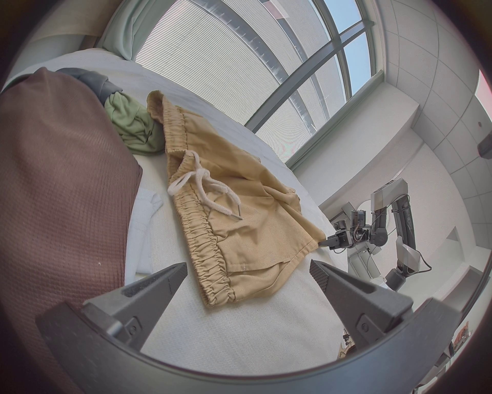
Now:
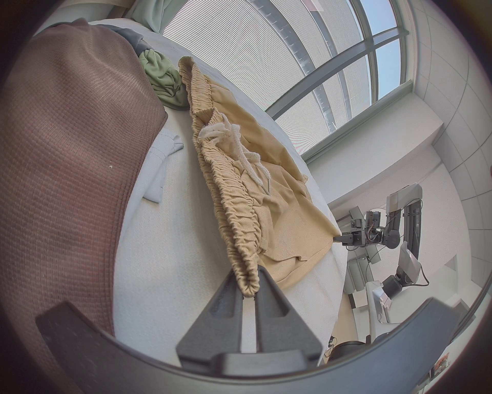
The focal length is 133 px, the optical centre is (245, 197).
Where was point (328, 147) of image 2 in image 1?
[311, 149]
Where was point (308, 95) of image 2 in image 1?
[285, 102]
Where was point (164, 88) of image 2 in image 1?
[135, 136]
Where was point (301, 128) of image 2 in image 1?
[283, 136]
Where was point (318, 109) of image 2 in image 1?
[296, 113]
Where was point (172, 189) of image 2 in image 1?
[160, 257]
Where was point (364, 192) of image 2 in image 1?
[353, 187]
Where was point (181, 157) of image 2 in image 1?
[163, 214]
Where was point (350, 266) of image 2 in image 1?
[352, 261]
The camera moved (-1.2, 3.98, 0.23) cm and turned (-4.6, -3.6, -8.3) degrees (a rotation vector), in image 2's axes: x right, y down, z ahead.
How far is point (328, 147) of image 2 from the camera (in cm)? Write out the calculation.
In image 1: (311, 149)
Lens distortion: too large to triangulate
Depth by eye: about 182.2 cm
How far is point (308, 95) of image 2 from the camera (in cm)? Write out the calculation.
In image 1: (285, 102)
Lens distortion: too large to triangulate
Depth by eye: about 116.3 cm
